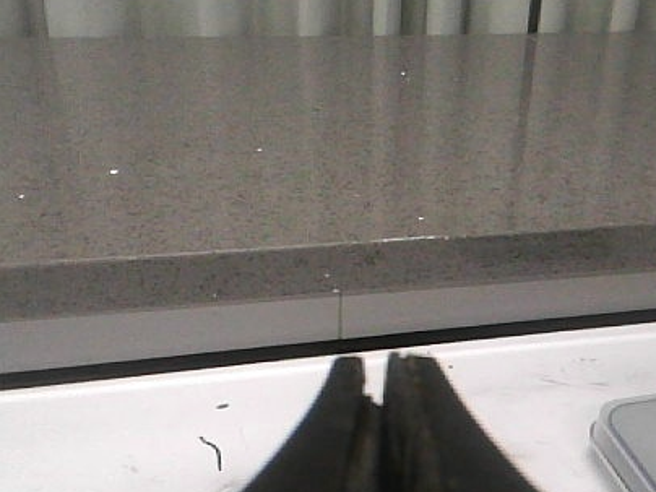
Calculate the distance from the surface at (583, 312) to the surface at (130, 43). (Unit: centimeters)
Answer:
73.2 cm
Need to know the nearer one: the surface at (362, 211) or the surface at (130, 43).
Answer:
The surface at (362, 211)
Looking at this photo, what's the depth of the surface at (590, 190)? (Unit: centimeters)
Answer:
64.2 cm
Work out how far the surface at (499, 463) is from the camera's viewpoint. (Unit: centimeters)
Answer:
8.7 cm
